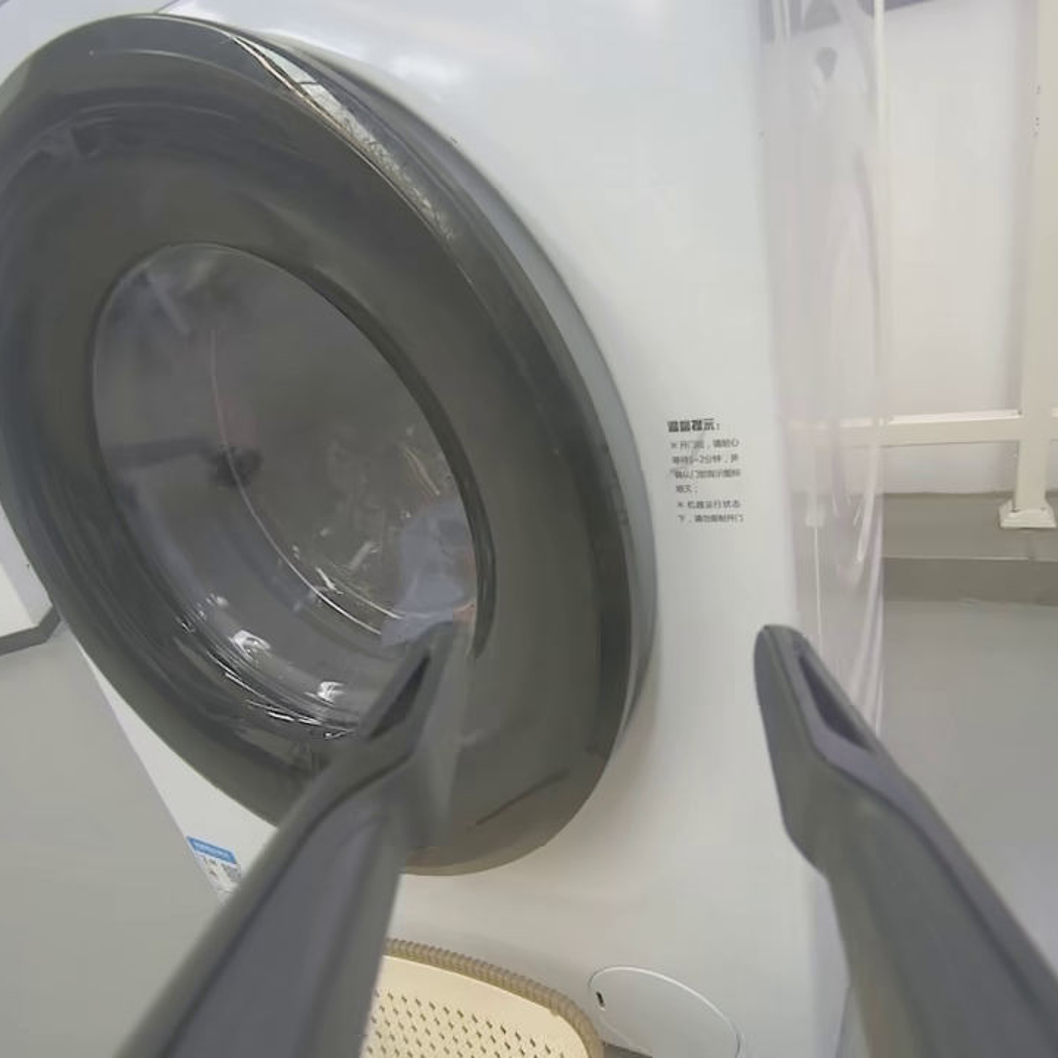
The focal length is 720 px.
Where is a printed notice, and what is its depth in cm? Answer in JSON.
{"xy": [707, 468], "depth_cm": 30.3}
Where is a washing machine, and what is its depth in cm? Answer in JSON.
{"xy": [329, 252], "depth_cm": 30.4}
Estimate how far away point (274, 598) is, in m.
0.536
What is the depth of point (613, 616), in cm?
31.9
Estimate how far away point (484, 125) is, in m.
0.276
